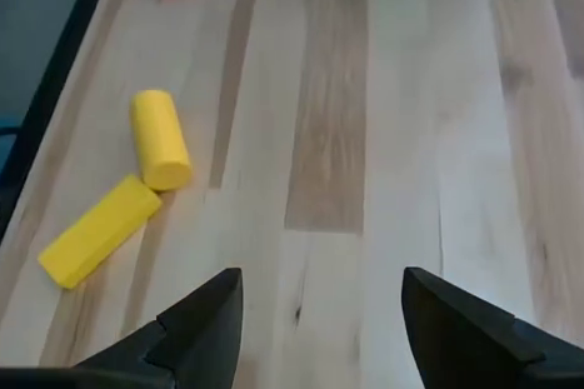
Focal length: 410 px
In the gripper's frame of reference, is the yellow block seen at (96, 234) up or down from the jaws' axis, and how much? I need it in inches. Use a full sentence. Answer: The TCP, moving up or down in the gripper's frame to center on the yellow block seen at (96, 234), needs to go 1.5 in down.
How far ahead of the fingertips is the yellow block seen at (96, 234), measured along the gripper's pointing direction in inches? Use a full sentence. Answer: In the pointing direction, the distance still to close between the jaws and the yellow block seen at (96, 234) is 4.9 in.
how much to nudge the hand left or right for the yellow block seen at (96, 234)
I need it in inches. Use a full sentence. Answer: To be in line with the yellow block seen at (96, 234), the fingertips should slide 4.7 in to the left.
